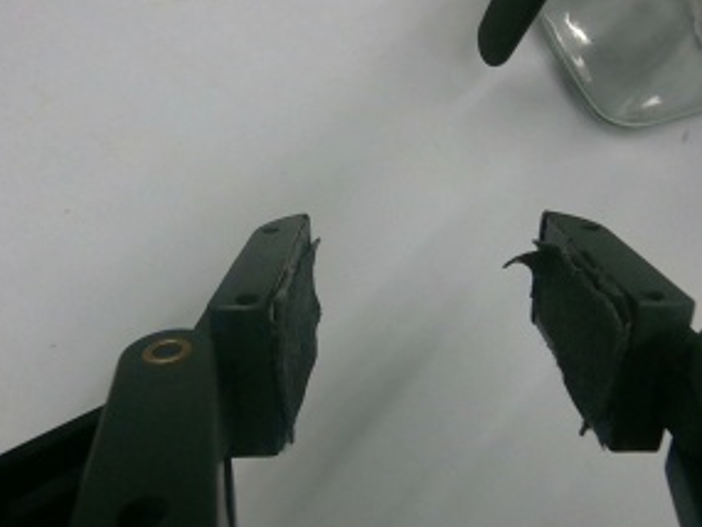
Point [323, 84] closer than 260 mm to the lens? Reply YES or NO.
YES
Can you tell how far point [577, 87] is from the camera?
Roughly 185 mm
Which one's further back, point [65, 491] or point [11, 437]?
Point [11, 437]
